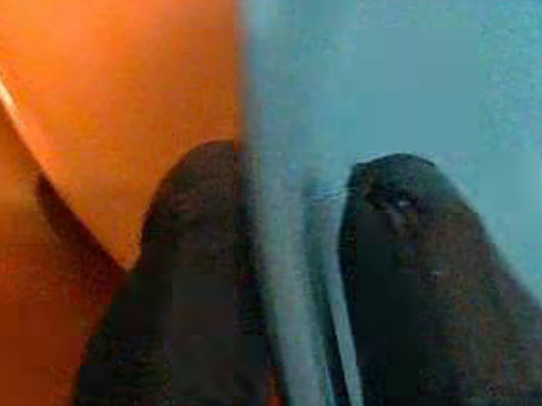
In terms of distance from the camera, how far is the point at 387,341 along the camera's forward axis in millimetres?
72

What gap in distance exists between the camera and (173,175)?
79 mm

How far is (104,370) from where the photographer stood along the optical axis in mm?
65

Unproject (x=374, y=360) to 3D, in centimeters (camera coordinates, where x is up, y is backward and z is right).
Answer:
(-1.4, -7.3, 0.9)

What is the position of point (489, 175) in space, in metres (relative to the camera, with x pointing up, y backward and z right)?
(0.006, -0.163, 0.045)

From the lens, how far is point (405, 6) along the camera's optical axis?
0.142 meters

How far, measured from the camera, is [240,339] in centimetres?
6.5

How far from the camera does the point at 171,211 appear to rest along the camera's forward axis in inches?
2.91

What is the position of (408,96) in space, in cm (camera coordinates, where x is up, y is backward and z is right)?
(1.9, -13.9, 2.4)

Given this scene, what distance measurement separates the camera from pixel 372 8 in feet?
0.432

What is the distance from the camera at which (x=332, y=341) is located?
0.076 metres

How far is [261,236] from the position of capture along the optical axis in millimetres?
72

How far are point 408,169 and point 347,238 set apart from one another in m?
0.010

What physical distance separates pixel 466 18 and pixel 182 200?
4.29 inches
